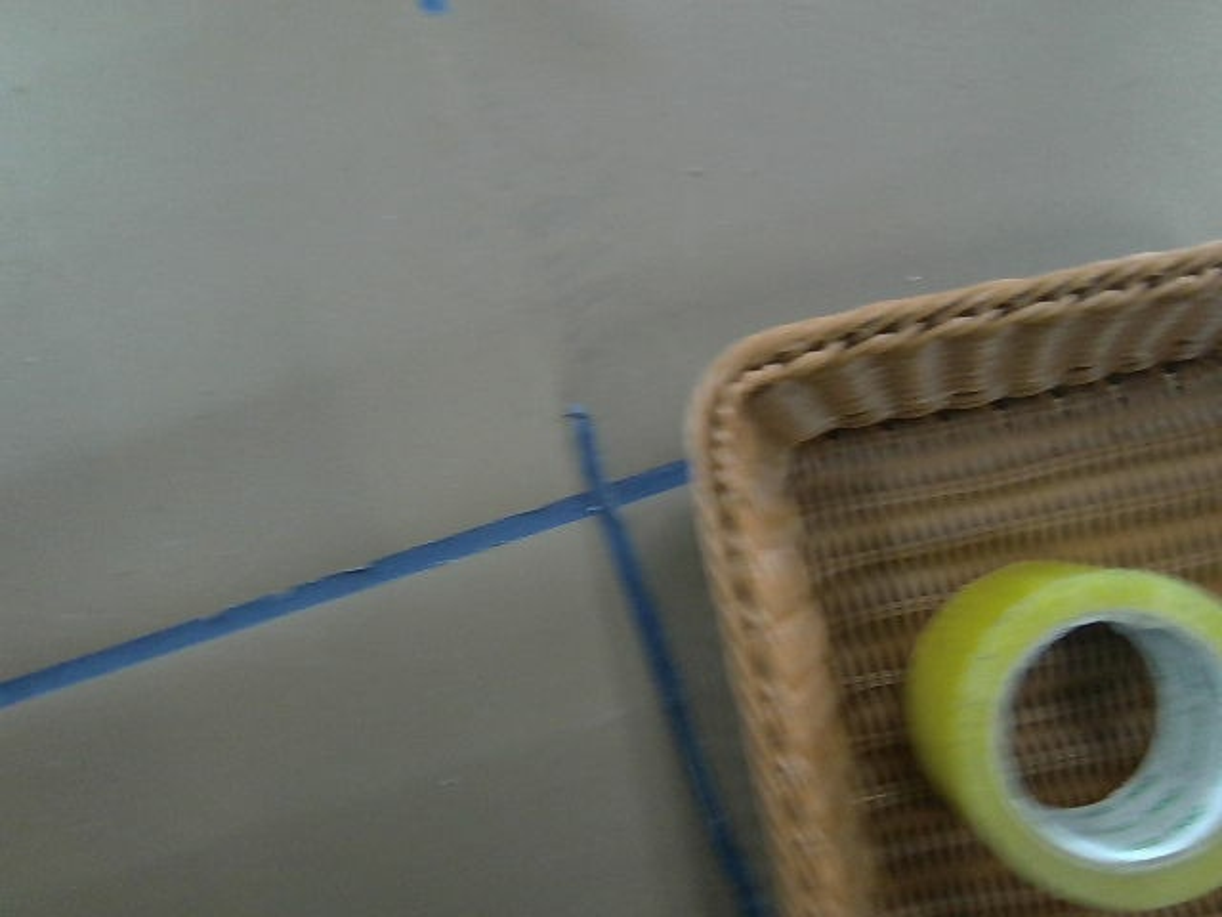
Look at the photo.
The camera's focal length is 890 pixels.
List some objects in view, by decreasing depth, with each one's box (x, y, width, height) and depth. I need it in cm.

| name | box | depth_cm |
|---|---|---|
| brown wicker basket | [691, 243, 531, 674] | 33.7 |
| yellow tape roll | [905, 564, 317, 345] | 29.2 |

